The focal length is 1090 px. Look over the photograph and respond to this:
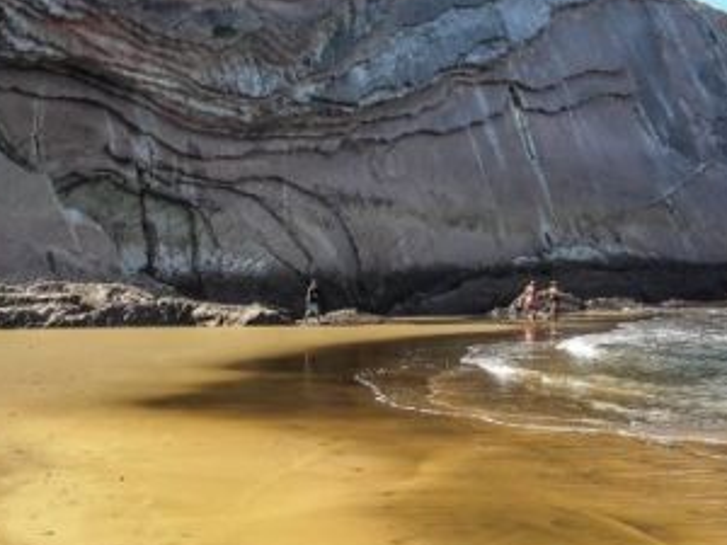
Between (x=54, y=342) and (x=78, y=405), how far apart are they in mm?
6131

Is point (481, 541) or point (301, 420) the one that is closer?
point (481, 541)

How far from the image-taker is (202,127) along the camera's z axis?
25.4 m

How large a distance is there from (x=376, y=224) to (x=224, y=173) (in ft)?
14.1

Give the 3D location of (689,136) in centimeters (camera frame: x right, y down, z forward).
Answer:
(1077, -449, 3606)

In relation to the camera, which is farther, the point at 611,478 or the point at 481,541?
the point at 611,478

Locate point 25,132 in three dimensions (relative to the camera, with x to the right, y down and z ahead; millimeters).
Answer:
(-7293, -3036, 23392)

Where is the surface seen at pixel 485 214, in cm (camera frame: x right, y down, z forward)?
(332, -158, 2958)

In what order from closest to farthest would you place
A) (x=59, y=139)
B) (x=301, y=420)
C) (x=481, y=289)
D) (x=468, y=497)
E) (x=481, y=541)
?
(x=481, y=541) < (x=468, y=497) < (x=301, y=420) < (x=59, y=139) < (x=481, y=289)

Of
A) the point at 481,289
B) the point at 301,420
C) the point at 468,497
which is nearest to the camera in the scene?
the point at 468,497

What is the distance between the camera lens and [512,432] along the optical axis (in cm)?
926

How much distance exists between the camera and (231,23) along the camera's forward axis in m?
25.6

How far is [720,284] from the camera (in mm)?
33494

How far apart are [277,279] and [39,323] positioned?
7.80 m

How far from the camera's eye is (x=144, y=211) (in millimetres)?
24468

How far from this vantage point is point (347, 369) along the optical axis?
14578 millimetres

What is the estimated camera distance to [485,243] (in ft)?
96.4

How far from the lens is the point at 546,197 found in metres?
31.1

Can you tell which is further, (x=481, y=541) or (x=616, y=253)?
(x=616, y=253)

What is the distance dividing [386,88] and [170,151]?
635cm

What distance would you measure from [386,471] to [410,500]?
0.94 metres

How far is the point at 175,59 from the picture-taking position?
24.9 meters

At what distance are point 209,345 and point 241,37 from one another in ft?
36.5
